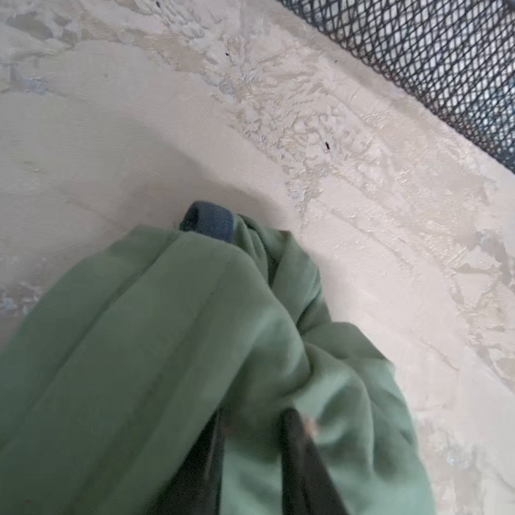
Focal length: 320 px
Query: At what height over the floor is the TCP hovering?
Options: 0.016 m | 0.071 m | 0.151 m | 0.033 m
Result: 0.071 m
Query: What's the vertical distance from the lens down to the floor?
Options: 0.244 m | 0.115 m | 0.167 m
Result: 0.167 m
